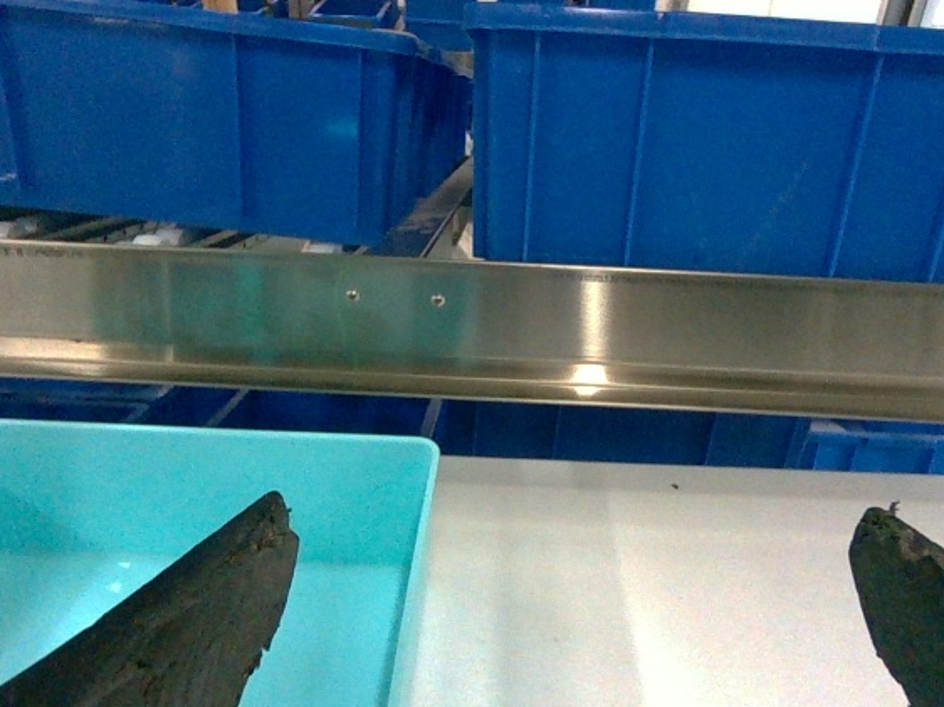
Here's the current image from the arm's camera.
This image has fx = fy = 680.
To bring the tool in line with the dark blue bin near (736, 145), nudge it right.
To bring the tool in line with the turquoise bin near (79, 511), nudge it left.
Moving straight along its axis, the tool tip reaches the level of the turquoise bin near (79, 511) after 23.3 cm.
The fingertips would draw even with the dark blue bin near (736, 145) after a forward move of 34.8 cm.
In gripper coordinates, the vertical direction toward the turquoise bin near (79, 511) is down.
